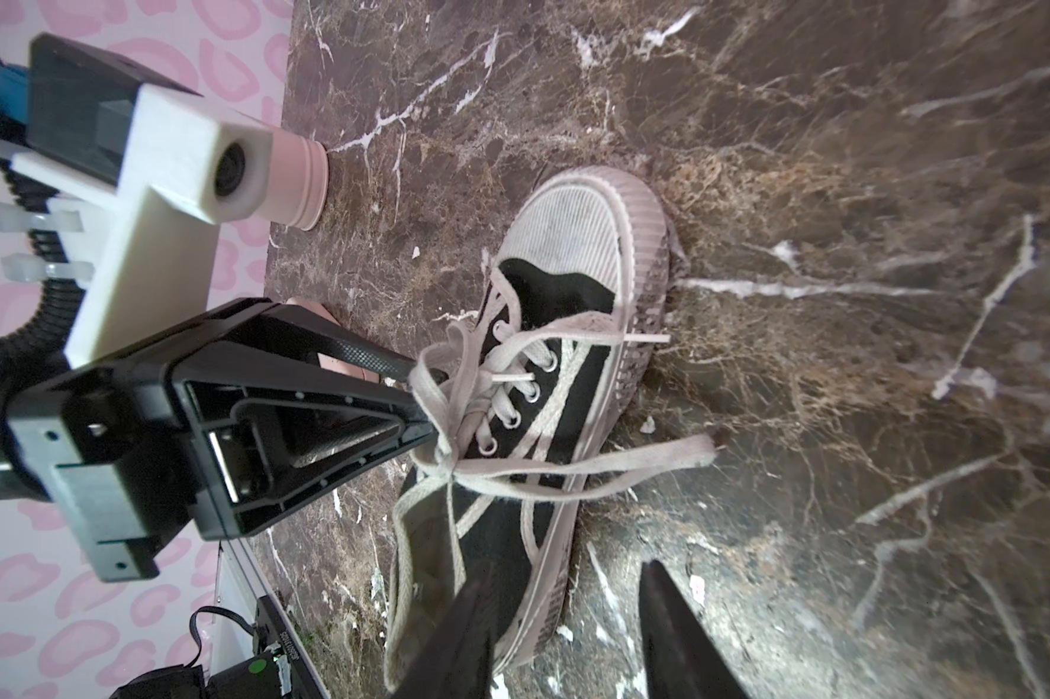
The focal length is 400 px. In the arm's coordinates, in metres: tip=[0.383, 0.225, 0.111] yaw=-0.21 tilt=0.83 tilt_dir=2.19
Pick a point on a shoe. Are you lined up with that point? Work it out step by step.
Shoe: at (546, 368)
Where the gripper would land if it went straight down: (708, 491)
Error right in the picture ~ -0.055 m
Error up in the picture ~ 0.050 m
Picture right, in the arm's axes = (cos(yaw), sin(yaw)) = (cos(-0.21), sin(-0.21)) = (0.978, -0.208)
Picture up, in the arm's axes = (-sin(yaw), cos(yaw)) = (0.208, 0.978)
Move = error right * picture right + error up * picture up = -0.055 * (0.978, -0.208) + 0.050 * (0.208, 0.978) = (-0.043, 0.060) m
Target = tip + move = (0.383, 0.225) + (-0.043, 0.060) = (0.340, 0.285) m
Length of the move = sqrt((-0.043)**2 + 0.060**2) = 0.074 m
Lined up (within 0.02 m)? 0.074 >= 0.02, so no
